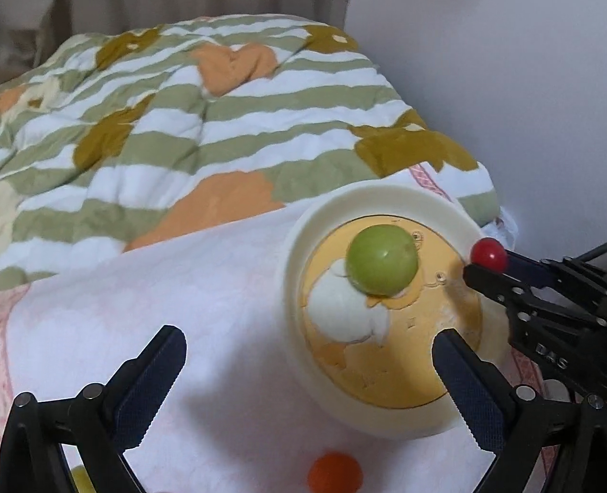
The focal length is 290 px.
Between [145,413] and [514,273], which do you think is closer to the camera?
[145,413]

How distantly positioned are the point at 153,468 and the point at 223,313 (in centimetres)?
13.2

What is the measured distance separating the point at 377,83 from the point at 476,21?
1.079 feet

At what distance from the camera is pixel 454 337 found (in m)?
0.092

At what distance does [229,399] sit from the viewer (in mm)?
176

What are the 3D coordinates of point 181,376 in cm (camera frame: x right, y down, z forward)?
(-8.4, 9.0, 17.7)

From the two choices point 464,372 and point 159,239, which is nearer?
point 464,372

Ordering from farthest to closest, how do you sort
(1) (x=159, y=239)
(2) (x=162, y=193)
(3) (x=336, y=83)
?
(3) (x=336, y=83) → (2) (x=162, y=193) → (1) (x=159, y=239)

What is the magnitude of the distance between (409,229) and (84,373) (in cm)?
29.6

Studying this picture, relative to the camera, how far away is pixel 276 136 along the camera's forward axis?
51.7 centimetres

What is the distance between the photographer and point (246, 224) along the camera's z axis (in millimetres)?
265

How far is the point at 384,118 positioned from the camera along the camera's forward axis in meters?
0.585

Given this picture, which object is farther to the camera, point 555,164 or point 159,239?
point 555,164

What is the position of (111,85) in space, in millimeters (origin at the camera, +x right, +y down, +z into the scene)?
(-477, -394, 530)

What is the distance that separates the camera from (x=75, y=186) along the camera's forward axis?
428 millimetres

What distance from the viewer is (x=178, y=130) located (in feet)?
1.533

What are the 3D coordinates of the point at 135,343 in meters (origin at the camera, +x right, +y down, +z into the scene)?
(-0.122, 0.070, 0.180)

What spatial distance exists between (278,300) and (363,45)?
110.3cm

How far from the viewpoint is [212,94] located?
561 millimetres

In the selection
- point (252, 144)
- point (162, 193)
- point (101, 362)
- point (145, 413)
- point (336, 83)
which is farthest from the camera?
point (336, 83)

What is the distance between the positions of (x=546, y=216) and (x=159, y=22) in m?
1.408

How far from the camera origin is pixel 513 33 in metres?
0.394

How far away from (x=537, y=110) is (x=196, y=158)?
2.354ft
